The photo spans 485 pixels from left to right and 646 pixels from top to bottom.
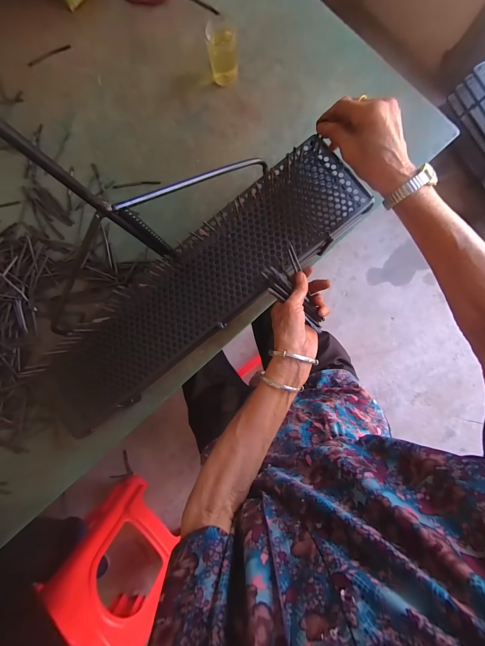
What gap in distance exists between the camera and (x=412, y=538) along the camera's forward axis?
0.662 feet

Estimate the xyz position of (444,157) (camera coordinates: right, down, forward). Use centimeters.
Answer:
(86.4, -71.1, 109.3)

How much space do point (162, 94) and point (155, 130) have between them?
77mm

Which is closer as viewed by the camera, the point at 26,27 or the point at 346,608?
the point at 346,608

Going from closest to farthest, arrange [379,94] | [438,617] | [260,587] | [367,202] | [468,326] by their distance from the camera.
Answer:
1. [438,617]
2. [260,587]
3. [468,326]
4. [367,202]
5. [379,94]

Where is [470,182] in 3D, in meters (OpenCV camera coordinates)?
(0.969, -0.598, 1.086)

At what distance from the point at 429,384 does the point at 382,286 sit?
42.8cm

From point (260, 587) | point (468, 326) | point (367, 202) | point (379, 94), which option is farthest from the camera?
point (379, 94)

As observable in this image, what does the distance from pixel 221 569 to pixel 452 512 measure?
0.214 m

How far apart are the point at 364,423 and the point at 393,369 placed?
77.9 cm

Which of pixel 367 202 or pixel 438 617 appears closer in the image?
pixel 438 617

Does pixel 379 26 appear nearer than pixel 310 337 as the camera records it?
No

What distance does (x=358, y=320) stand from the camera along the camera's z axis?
110.5cm

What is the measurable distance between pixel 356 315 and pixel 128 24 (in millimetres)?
1099

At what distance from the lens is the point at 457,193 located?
3.769ft

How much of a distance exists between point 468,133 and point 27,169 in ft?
4.757

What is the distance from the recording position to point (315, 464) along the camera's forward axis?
1.081ft

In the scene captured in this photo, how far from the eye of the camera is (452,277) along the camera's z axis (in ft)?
1.079

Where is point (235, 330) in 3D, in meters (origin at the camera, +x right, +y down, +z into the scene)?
(-0.013, 0.013, 0.492)

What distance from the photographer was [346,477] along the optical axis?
284mm

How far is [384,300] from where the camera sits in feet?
3.554

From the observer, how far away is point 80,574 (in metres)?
0.731

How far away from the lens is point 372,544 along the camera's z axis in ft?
0.664
